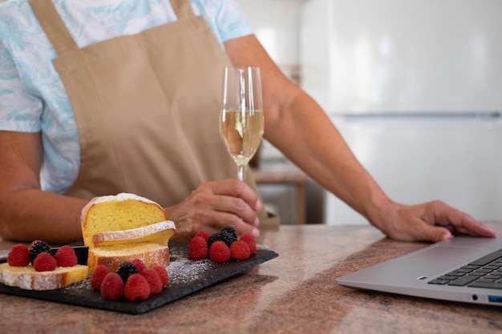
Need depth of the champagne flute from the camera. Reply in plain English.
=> Estimated at 1.25 m.
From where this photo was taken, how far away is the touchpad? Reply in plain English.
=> I'd say 1.18 m.
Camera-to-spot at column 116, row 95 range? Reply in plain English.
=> 1.46 m or so.
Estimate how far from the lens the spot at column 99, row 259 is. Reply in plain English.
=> 1.06 m.
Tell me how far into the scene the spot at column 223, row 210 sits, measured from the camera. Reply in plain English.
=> Looks like 1.29 m.
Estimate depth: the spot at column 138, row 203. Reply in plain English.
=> The camera is 1.13 m from the spot at column 138, row 203.
